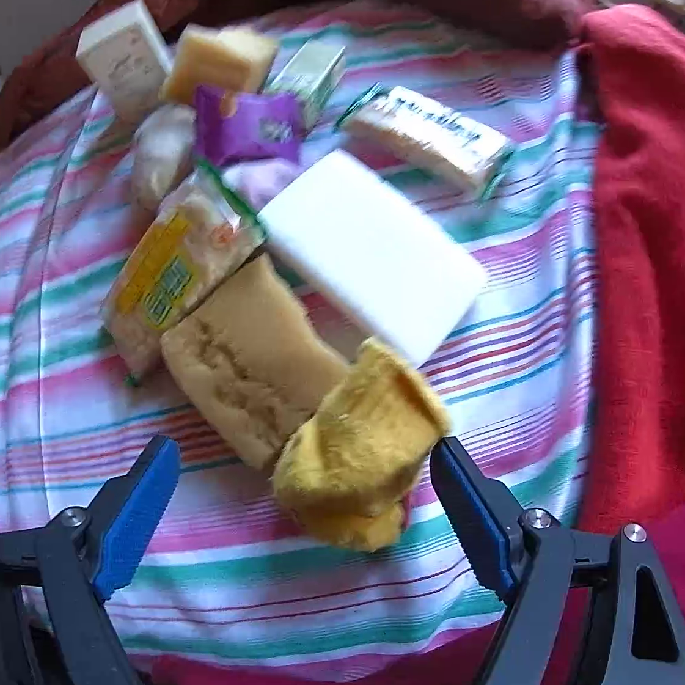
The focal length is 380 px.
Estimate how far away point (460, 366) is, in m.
0.159
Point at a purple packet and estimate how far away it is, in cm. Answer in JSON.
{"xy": [250, 129], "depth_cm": 17.5}
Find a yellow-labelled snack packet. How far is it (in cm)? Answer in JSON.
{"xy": [178, 281], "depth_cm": 15.6}
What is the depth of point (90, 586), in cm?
5.1
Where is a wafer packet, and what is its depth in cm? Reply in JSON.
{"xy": [434, 140], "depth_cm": 18.2}
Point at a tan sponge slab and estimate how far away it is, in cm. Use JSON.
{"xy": [244, 354], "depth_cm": 14.7}
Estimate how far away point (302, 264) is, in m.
0.154
